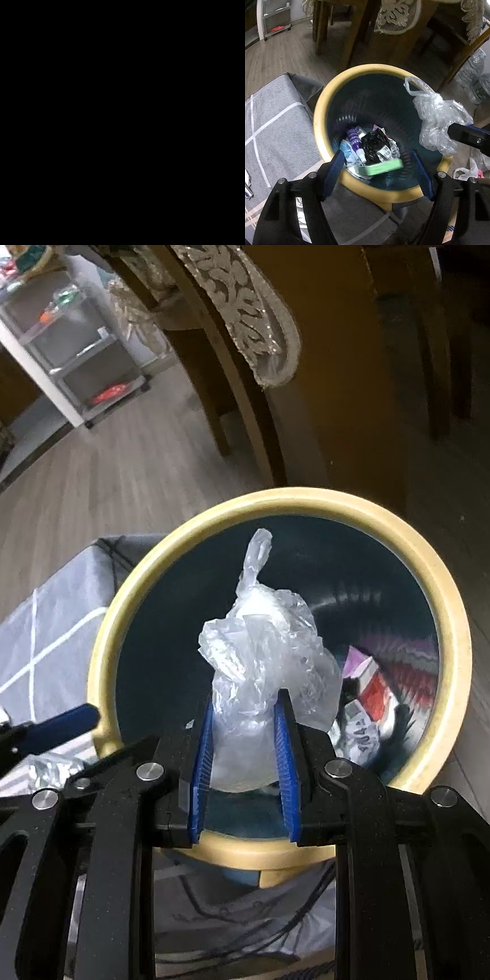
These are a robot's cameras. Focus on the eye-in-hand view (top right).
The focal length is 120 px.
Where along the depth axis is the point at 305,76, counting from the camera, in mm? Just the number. 512
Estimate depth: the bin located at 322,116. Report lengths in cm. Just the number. 15.4
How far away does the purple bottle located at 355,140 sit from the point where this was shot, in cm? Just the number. 34.2
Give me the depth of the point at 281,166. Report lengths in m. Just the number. 0.138
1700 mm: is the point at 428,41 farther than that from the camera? no
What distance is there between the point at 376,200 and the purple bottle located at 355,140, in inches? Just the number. 9.1
